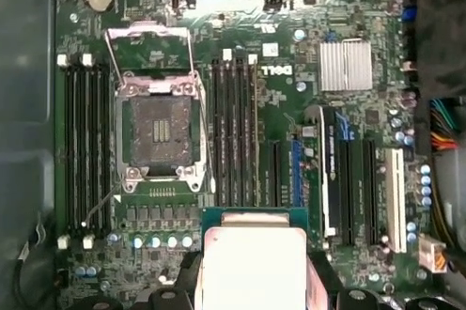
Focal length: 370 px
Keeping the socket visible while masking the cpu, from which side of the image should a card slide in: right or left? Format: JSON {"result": "right"}
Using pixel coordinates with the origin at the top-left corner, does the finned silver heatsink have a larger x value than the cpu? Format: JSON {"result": "yes"}
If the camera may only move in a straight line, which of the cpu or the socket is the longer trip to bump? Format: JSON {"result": "the socket"}
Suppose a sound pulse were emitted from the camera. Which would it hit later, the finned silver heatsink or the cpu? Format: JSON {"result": "the finned silver heatsink"}
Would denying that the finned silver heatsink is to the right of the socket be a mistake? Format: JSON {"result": "yes"}
